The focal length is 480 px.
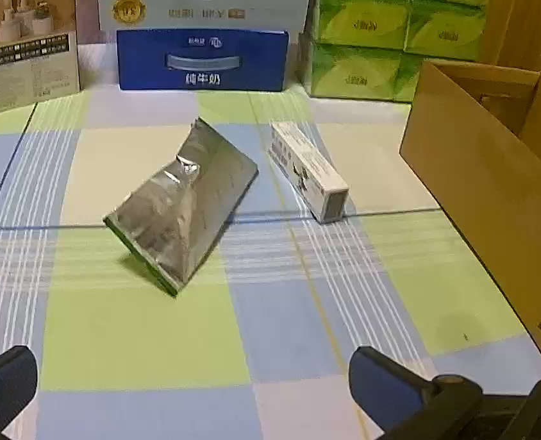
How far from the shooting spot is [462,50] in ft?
2.039

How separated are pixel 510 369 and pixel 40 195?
45.0 centimetres

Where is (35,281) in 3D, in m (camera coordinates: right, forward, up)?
(-0.185, 0.344, -0.048)

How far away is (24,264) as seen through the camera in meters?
0.356

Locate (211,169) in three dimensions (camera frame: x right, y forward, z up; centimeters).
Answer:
(-5.0, 40.7, 4.4)

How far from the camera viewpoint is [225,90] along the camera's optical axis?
0.625 m

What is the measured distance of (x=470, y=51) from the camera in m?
0.624

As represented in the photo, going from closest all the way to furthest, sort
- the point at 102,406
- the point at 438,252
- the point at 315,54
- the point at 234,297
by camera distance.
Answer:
the point at 102,406, the point at 234,297, the point at 438,252, the point at 315,54

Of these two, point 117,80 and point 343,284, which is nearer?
point 343,284

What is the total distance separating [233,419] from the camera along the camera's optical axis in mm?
286

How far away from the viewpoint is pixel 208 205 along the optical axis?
1.301 ft

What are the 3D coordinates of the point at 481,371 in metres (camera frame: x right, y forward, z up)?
(0.171, 0.340, -0.116)

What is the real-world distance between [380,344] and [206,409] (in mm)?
141

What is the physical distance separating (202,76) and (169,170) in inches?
10.61

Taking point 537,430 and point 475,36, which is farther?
point 475,36

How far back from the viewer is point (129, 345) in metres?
0.318

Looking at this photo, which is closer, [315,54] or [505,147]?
[505,147]

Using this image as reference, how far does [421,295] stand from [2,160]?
0.440 m

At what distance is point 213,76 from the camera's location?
0.607m

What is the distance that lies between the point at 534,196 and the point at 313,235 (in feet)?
0.666

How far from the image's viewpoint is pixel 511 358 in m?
0.351

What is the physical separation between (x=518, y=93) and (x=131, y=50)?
501 millimetres

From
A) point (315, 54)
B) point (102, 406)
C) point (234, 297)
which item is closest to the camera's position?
point (102, 406)
